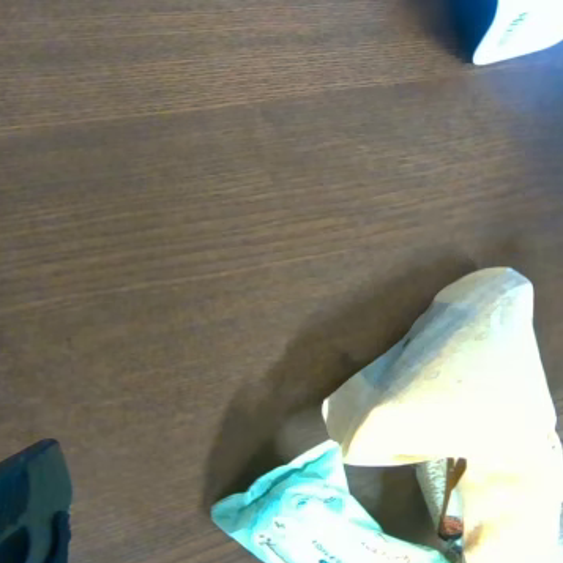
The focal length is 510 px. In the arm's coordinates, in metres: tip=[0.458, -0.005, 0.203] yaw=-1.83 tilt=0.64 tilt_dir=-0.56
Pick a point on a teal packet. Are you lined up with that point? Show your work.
Teal packet: pixel (297, 519)
Going straight down, the gripper lands at: (242, 395)
Offset right in the picture ~ 0.027 m
Offset up in the picture ~ -0.060 m
Picture right, in the arm's axes = (cos(yaw), sin(yaw)) = (cos(-1.83), sin(-1.83)) = (-0.256, -0.967)
Picture up, in the arm's axes = (-sin(yaw), cos(yaw)) = (0.967, -0.256)
Move = offset right * picture right + offset up * picture up = 0.027 * (-0.256, -0.967) + (-0.060) * (0.967, -0.256) = (-0.065, -0.011) m
New position = tip + move = (0.458, -0.005) + (-0.065, -0.011) = (0.393, -0.016) m
Length of the move = sqrt((-0.065)**2 + (-0.011)**2) = 0.066 m
Lined up (within 0.02 m)? 0.066 >= 0.02, so no
